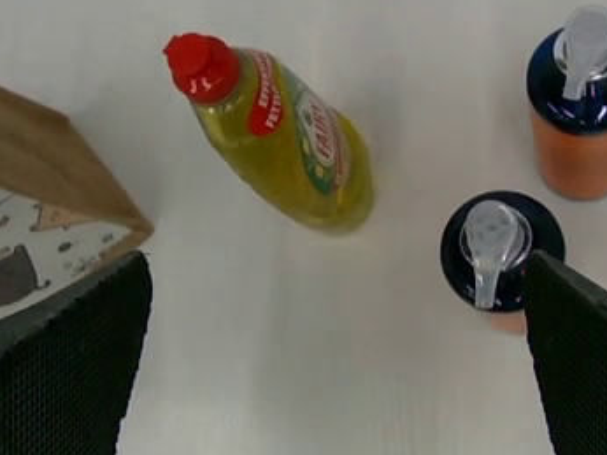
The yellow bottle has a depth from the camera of thirty-five centimetres.
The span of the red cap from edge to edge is three centimetres.
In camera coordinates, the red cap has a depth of thirty centimetres.
